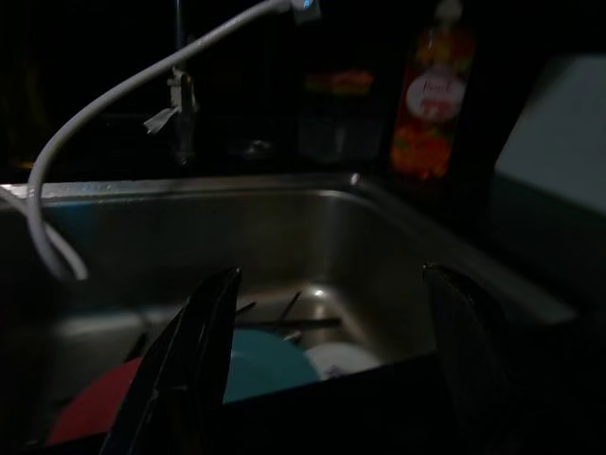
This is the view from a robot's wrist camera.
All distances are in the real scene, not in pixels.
The spot at (243, 156) and the spot at (478, 330) are 545 mm apart.
The z-distance from the camera to the spot at (315, 253) is 618 mm.
The nearer to the camera, of the spot at (423, 249) and the spot at (350, 292), is the spot at (423, 249).
A straight line from the spot at (350, 292) to the spot at (315, 253) would be 83 mm long.
Depth comparison of the spot at (478, 330) and the spot at (456, 56): the farther is the spot at (456, 56).
The spot at (334, 177) is at a depth of 613 mm.
The depth of the spot at (243, 156) is 597 mm.
